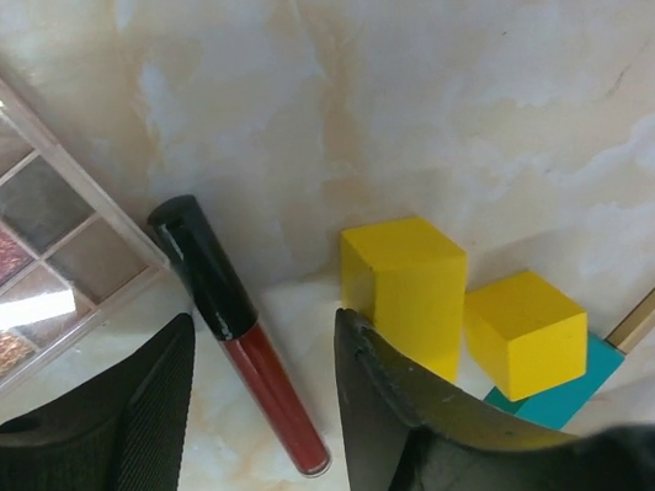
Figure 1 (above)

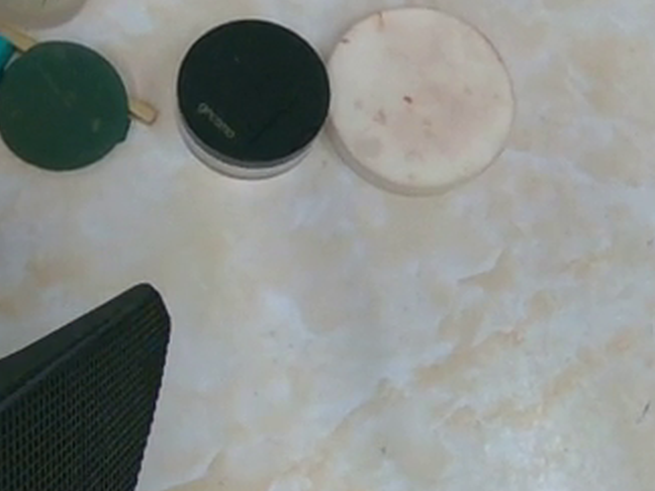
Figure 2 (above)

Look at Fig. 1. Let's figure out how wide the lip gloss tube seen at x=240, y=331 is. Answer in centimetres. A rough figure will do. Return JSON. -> {"value_cm": 1}
